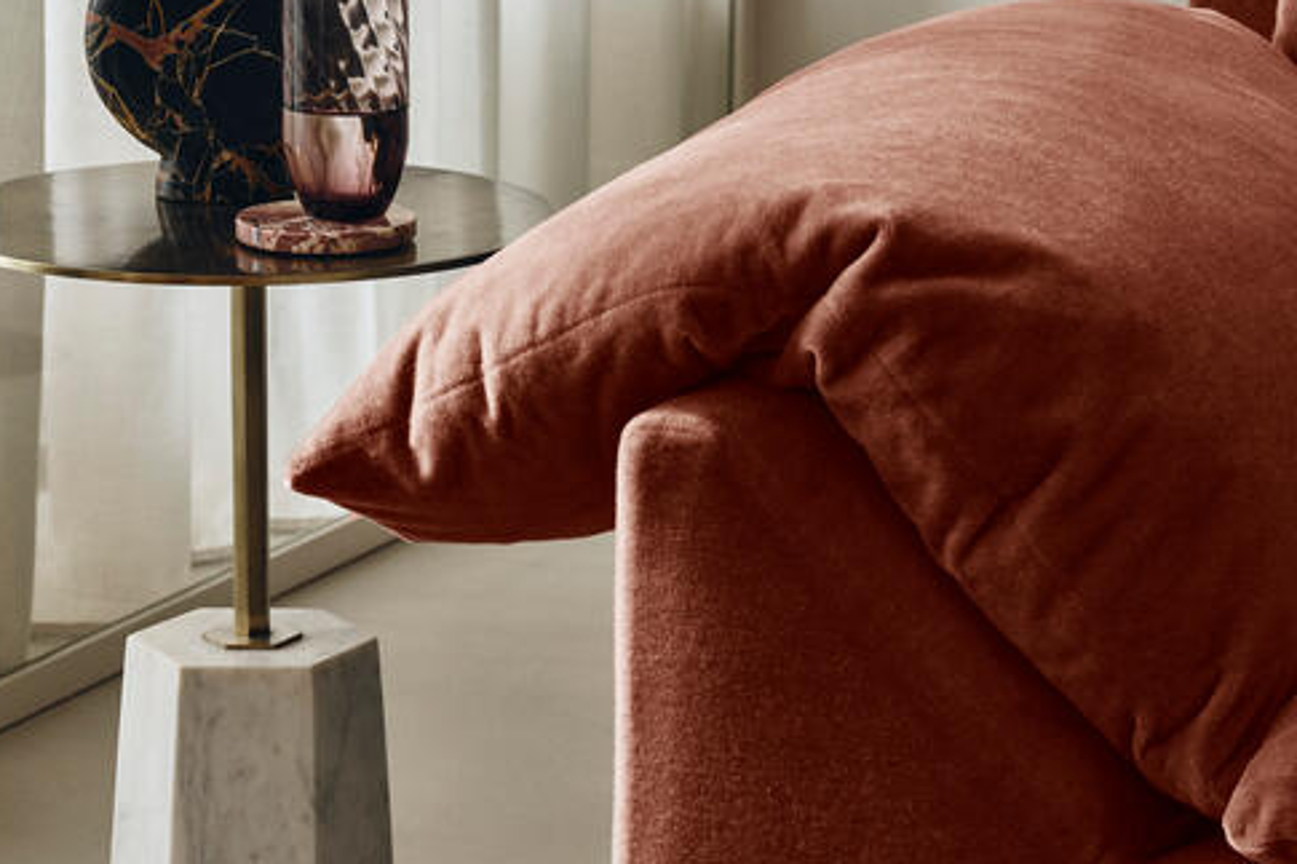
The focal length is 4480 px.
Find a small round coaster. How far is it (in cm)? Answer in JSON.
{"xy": [316, 234], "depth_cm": 256.5}
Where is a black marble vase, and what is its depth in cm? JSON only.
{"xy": [199, 41], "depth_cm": 262.1}
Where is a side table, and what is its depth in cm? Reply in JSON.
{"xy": [244, 734], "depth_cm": 254.6}
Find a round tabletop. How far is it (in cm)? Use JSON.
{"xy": [204, 234], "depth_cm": 260.2}
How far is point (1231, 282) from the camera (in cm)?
226.7
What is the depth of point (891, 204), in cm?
216.3
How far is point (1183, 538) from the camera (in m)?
2.172
